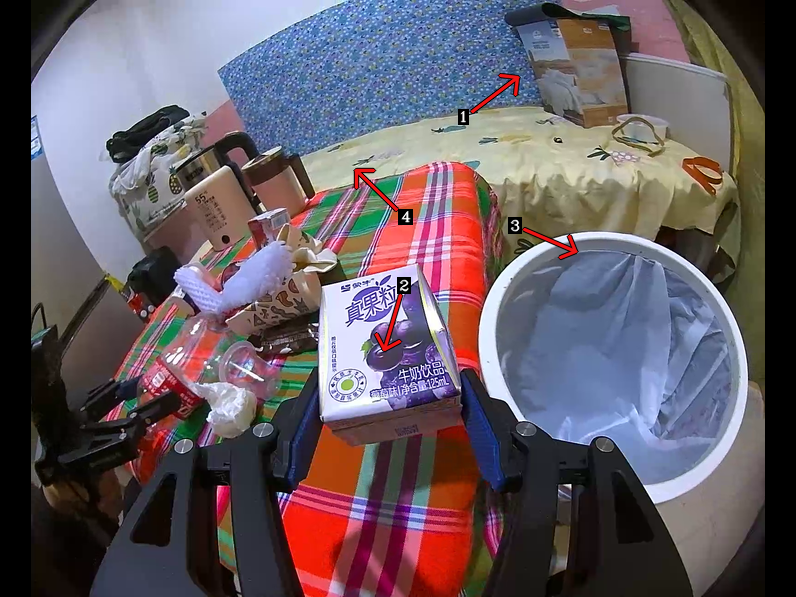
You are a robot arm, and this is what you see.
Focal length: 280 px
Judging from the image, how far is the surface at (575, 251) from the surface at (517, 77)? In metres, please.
My estimate is 1.42 m.

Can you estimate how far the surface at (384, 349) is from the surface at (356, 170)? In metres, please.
approx 0.94 m

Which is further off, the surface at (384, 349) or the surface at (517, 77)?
The surface at (517, 77) is the farther one.

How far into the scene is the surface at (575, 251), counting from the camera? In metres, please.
Maybe 0.23 m.

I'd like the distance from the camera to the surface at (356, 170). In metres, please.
I'd estimate 0.90 m.

